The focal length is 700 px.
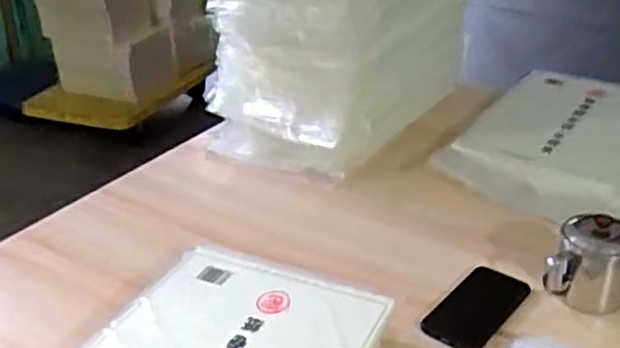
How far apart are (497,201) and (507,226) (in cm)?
5.5

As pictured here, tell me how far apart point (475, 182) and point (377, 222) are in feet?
0.553

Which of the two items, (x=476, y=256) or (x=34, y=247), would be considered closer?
(x=476, y=256)

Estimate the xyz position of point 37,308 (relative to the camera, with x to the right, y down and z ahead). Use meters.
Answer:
(-0.349, 0.173, 0.902)

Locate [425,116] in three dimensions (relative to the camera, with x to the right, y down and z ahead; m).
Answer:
(0.214, -0.106, 1.299)

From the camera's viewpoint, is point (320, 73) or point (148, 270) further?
point (320, 73)

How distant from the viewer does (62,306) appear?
0.898 m

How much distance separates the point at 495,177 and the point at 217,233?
1.396 feet

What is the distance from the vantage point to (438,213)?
1.005 meters

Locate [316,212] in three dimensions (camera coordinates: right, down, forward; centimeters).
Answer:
(1.0, 5.8, 106.1)

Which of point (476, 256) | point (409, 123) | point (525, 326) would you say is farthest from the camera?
point (409, 123)

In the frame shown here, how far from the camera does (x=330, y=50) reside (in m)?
1.040

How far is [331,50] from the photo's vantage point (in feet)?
3.398

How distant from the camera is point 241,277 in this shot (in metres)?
0.818

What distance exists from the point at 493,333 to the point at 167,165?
26.49 inches

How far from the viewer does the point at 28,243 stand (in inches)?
40.96

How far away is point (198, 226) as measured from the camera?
1065 millimetres

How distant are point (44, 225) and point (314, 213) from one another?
1.362 ft

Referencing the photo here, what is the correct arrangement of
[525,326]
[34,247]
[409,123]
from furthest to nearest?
1. [409,123]
2. [34,247]
3. [525,326]

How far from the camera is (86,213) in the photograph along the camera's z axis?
110.3 cm

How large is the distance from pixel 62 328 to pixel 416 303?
43.2 cm

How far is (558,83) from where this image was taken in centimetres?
125.9
